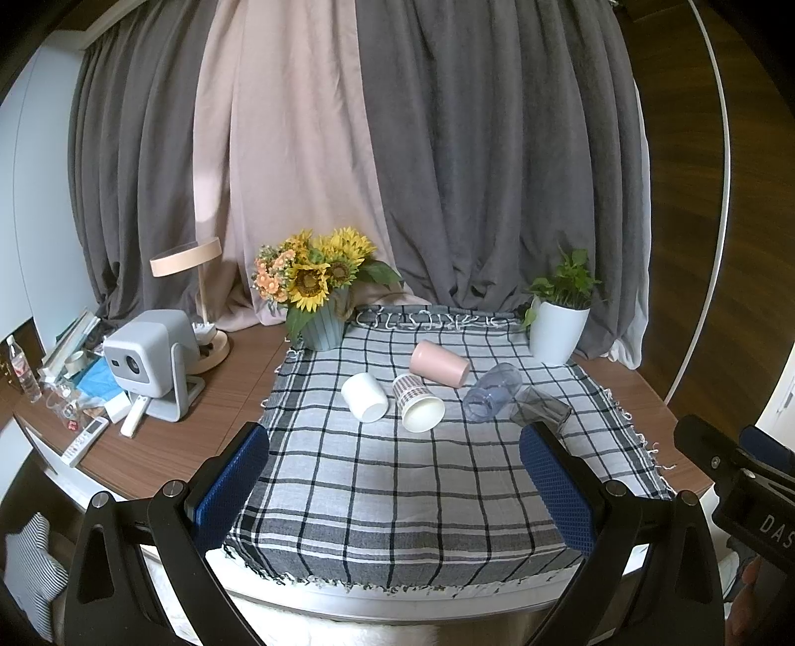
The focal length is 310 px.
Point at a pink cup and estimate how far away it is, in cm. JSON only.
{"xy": [438, 363], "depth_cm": 58.7}
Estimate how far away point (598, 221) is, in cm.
57.7
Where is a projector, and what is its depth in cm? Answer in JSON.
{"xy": [149, 357], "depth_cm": 39.6}
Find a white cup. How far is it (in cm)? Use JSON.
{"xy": [364, 396], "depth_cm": 49.3}
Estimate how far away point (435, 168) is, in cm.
63.3
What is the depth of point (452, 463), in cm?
43.6
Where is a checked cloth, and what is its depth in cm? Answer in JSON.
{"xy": [397, 496], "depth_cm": 38.6}
